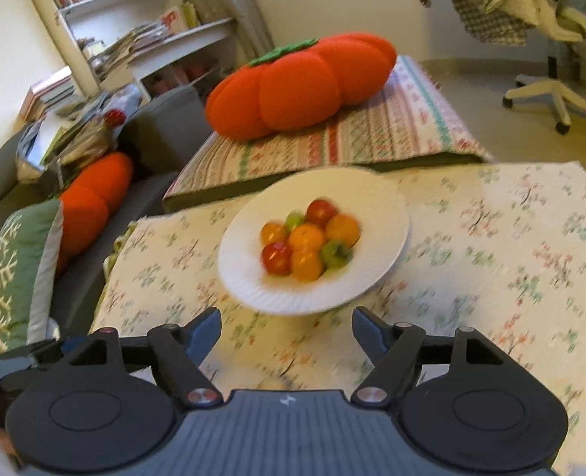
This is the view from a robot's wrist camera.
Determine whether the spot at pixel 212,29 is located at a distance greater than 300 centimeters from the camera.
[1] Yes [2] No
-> 2
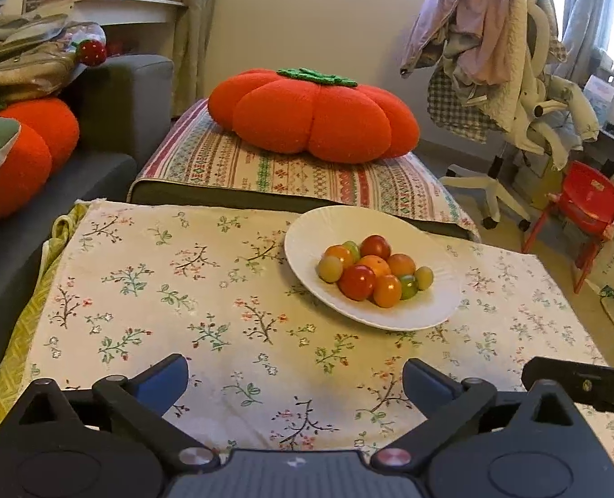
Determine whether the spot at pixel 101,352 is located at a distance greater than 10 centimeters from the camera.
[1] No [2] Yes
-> 2
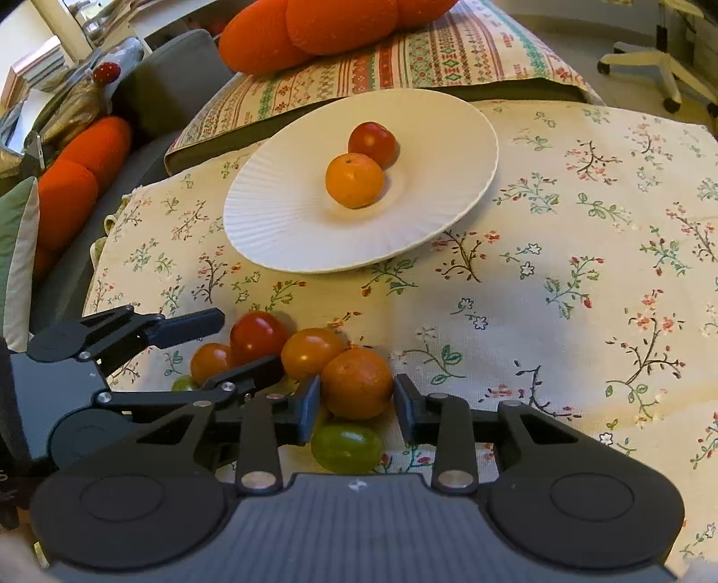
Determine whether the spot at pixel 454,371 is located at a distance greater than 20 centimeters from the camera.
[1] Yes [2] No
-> 2
